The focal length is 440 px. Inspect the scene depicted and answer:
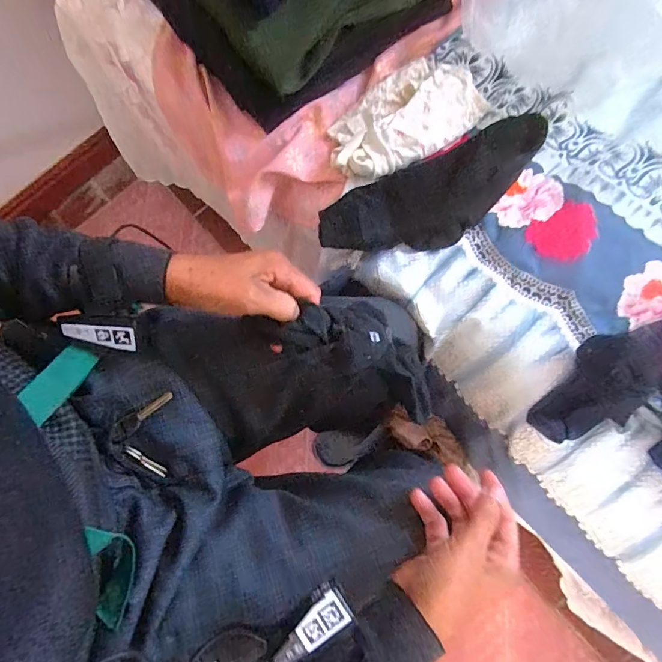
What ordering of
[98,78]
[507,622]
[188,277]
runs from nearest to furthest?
[188,277] → [98,78] → [507,622]

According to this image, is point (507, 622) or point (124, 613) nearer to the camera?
point (124, 613)

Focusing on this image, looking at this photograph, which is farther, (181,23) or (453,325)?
(181,23)

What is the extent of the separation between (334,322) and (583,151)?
385mm

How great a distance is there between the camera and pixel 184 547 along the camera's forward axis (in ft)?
1.31

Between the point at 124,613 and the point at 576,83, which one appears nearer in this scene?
the point at 124,613

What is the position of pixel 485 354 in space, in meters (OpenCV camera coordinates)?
(0.177, 0.027, 0.502)

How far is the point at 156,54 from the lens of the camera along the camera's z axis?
1.943 feet

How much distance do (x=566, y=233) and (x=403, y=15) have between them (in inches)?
12.41

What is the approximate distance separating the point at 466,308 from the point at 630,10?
0.38 metres

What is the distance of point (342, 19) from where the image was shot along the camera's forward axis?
49.0 cm

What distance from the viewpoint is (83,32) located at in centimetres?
62.5

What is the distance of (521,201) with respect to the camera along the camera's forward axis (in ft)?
1.72

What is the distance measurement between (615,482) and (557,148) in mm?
391

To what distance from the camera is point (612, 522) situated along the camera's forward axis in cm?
49.1

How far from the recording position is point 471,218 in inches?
20.62

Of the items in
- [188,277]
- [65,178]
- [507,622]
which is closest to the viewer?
[188,277]

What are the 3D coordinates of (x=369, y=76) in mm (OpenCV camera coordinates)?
(48, -319, 552)

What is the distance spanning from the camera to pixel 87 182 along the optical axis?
1053mm

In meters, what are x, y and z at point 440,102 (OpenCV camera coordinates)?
(0.129, -0.271, 0.521)

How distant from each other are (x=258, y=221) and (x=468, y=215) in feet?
0.86

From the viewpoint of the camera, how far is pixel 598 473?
0.49 metres

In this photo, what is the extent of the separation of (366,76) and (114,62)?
0.38 m
